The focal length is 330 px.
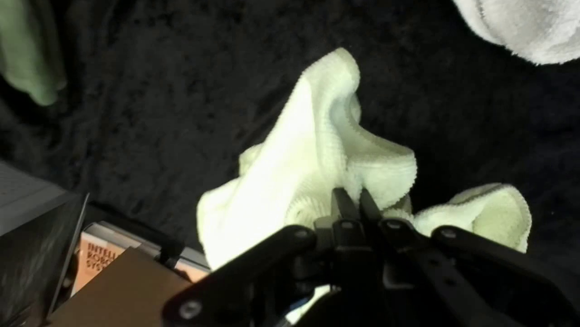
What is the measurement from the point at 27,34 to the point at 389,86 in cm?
24.2

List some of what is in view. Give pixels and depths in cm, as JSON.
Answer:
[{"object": "crumpled pale yellow-green cloth", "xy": [290, 172], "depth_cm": 18.4}]

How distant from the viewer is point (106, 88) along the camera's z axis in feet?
0.866

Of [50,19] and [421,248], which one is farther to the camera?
[50,19]

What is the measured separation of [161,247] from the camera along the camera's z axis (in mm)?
824

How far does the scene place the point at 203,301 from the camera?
3.44 inches

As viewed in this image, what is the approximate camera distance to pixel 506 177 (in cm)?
22.4

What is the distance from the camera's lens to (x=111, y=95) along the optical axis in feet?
0.871

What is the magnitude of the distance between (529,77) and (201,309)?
22.2 centimetres

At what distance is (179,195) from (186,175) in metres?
0.021

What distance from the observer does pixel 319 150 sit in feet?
0.562

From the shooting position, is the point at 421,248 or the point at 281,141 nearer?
the point at 421,248

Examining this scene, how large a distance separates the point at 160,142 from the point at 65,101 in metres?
0.087

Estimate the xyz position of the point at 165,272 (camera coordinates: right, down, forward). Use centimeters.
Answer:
(-29.3, 24.9, 77.3)

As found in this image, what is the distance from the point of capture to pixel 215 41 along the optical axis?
23.5 cm

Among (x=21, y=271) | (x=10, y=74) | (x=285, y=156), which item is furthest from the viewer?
(x=21, y=271)

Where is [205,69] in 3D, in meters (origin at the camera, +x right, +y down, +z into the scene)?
(-0.062, -0.070, 0.243)

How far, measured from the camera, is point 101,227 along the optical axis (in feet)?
2.672
